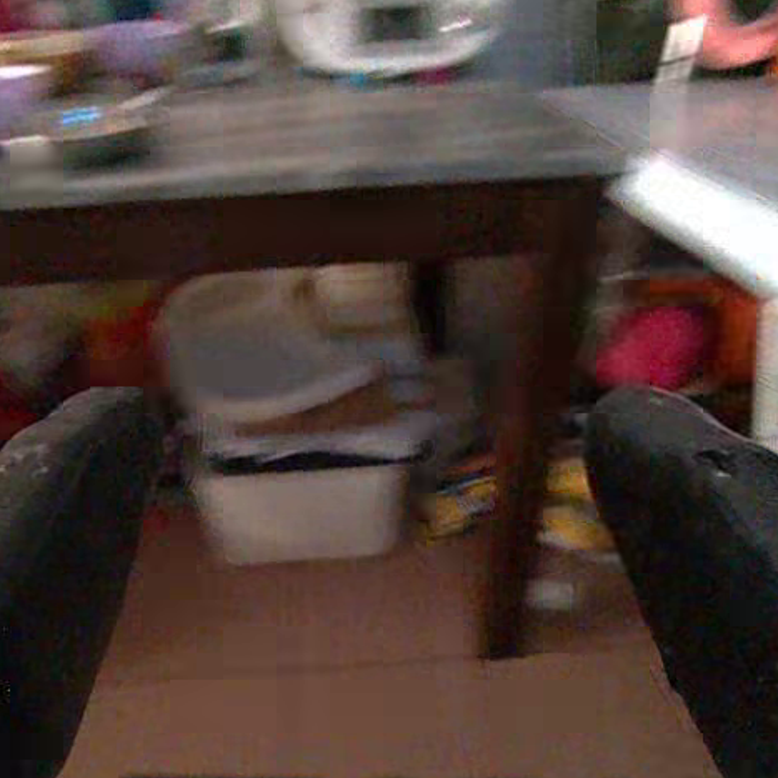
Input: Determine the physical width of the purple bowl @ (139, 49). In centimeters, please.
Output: 12.4 centimeters.
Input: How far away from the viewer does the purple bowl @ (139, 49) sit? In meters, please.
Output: 0.903 meters.
